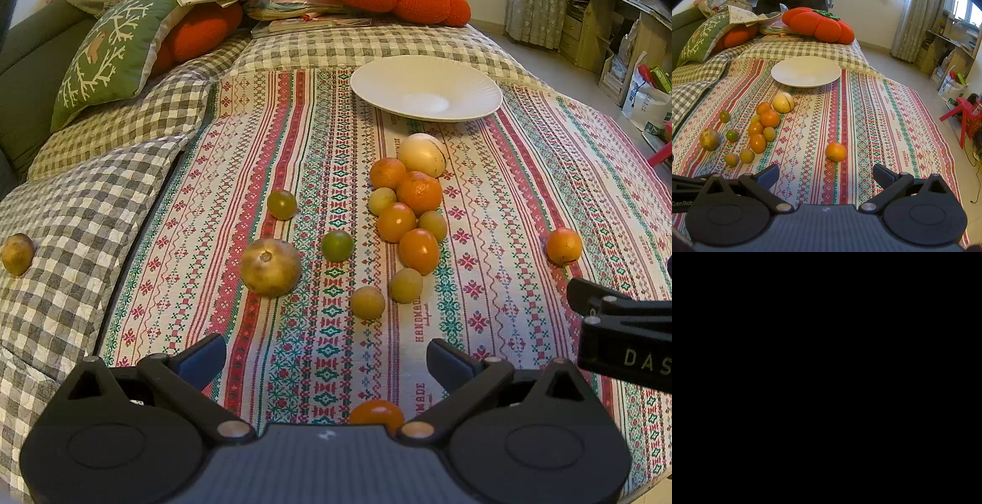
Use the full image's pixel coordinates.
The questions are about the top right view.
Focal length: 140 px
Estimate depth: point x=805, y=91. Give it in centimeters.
I'd say 36.6 cm.

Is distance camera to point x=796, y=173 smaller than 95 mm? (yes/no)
no

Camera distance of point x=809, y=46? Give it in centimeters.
I'd say 45.6 cm.

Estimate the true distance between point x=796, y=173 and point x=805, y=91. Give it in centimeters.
It comes to 22.8 cm.

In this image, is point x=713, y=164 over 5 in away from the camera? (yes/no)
yes

